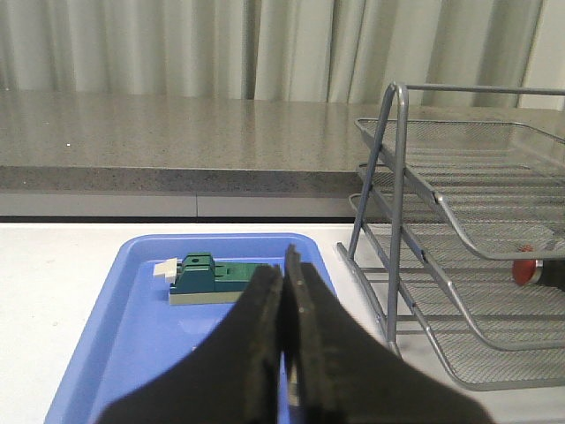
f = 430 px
The camera is separated from the spot at pixel column 195, row 360 by 7 cm.
The Euclidean distance from the blue tray located at column 107, row 354 to the spot at pixel column 273, row 298 measures 39 cm.
The camera is separated from the blue tray located at column 107, row 354 by 42 cm.
